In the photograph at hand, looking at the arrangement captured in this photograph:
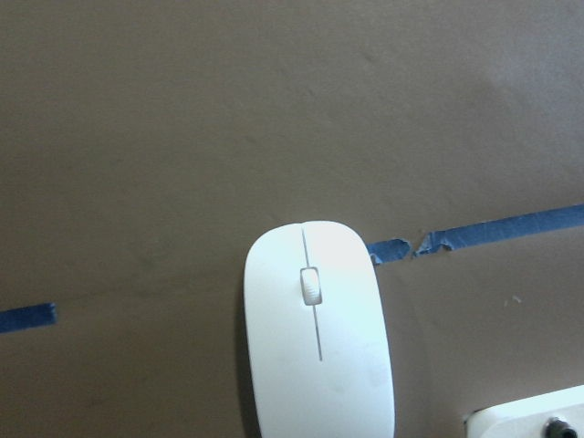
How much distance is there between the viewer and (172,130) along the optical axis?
198mm

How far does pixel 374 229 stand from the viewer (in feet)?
0.654

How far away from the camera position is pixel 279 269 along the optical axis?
7.02 inches

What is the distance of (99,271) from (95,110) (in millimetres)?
74

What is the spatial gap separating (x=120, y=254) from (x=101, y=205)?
2.4 cm

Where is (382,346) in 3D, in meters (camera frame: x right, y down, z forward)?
(0.037, 0.051, 0.172)

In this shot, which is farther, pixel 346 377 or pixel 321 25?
pixel 321 25

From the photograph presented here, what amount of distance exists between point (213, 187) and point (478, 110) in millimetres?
130

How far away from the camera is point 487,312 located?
0.200 m

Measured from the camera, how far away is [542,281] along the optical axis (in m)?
0.201

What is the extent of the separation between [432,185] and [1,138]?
0.201 metres

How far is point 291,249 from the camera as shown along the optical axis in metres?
0.181

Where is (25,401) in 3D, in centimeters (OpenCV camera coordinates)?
(-12.2, 8.3, 19.3)

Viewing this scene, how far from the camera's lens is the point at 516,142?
202 millimetres

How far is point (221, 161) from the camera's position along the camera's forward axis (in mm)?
198

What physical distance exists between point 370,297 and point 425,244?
1.72 inches

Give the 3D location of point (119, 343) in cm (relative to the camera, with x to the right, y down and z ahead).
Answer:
(-7.9, 5.6, 19.4)

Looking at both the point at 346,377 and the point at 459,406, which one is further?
the point at 459,406

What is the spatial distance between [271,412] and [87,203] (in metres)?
0.124

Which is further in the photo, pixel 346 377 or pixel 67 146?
pixel 67 146

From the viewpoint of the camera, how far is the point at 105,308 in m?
0.195
